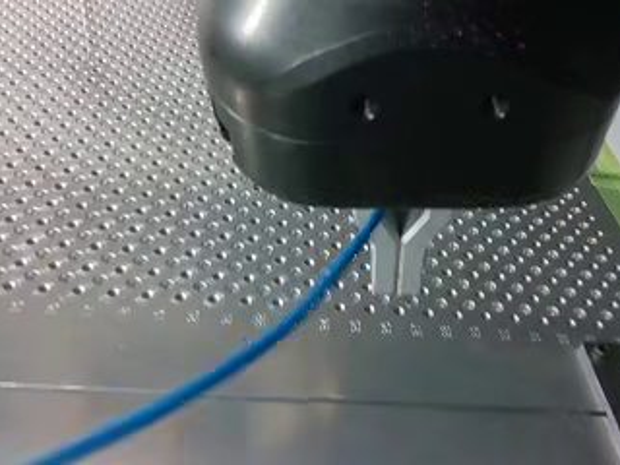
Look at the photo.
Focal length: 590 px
Tell me how far into the scene the point at [99, 26] sits, measured from the camera. No need to be exact. about 65 centimetres
Tell me how far into the scene the point at [41, 206] sits, measured from the camera. No need to be exact. about 42 centimetres
Tell me how far into the scene the point at [475, 264] sits, measured from the camera. No need to be exact. about 43 centimetres
Tell me how far into the scene the point at [231, 365] sits, measured from the camera. No need to be exact. about 34 centimetres
Tell me how far into the scene the point at [93, 369] sits, measured from the camera. No need to be exact. about 33 centimetres
Tell me how far into the scene the point at [24, 235] sits, measured from the camera. No need to be exact. about 40 centimetres
